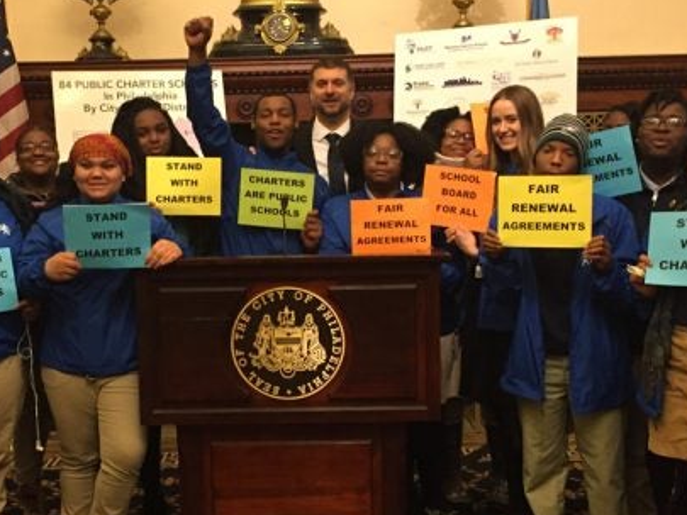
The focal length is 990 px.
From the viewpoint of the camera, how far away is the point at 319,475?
129 inches

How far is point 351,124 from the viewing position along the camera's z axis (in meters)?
4.05

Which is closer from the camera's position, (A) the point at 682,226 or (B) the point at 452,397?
(A) the point at 682,226

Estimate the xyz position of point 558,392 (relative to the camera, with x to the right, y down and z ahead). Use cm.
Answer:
(69, 43, 322)

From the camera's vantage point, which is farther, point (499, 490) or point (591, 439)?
point (499, 490)

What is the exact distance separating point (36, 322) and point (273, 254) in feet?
3.01

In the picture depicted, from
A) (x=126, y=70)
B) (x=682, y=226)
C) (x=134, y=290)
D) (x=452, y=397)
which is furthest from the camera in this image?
(x=126, y=70)

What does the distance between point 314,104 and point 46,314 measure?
1504mm

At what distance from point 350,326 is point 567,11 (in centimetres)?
403

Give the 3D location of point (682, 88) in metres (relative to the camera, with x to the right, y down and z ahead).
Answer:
(2.09, -1.04, 6.34)

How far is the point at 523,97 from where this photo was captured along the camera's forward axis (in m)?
3.49

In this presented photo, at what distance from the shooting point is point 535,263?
3240 mm

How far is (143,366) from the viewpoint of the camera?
3194mm

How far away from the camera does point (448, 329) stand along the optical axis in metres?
3.78

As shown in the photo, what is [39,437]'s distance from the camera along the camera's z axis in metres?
3.78

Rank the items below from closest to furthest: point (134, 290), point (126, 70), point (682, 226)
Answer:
point (682, 226) → point (134, 290) → point (126, 70)

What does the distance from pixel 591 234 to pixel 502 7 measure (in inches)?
153

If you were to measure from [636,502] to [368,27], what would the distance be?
154 inches

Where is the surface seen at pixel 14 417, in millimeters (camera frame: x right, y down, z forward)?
(-1135, 553, 3321)

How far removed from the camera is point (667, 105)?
10.9ft

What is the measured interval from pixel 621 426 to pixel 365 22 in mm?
3953

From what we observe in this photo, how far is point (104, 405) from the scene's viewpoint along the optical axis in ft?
10.7

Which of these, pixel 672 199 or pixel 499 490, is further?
pixel 499 490
